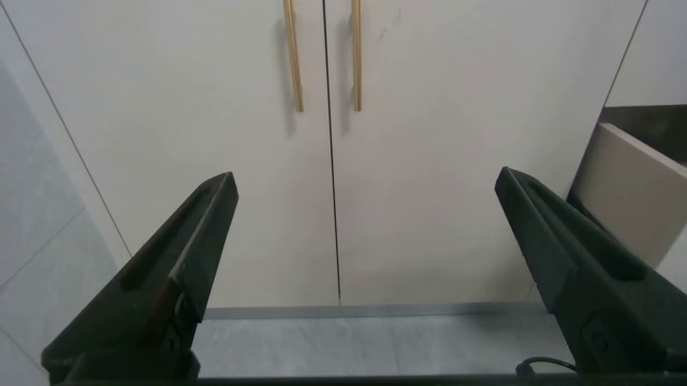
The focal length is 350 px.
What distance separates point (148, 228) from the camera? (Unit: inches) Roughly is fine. Somewhere near 25 inches.
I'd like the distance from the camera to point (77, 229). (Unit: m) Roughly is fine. Point (77, 229) sits about 0.58 metres away.
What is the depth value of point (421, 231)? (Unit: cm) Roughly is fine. Roughly 63 centimetres.
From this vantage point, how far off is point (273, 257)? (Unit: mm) That's 671 millimetres.
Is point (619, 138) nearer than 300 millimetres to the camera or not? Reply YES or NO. NO
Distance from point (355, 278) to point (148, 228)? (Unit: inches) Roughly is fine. Roughly 16 inches.
